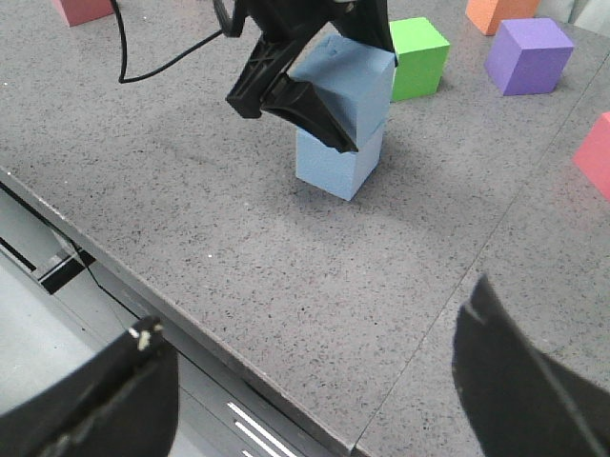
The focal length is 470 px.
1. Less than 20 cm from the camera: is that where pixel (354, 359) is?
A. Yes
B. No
B
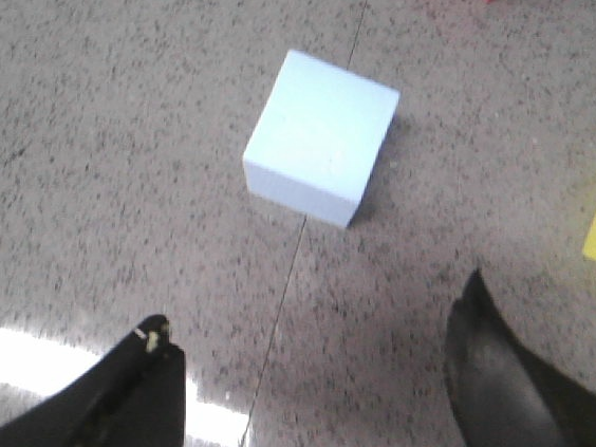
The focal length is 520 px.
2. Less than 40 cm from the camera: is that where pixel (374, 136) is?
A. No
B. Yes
B
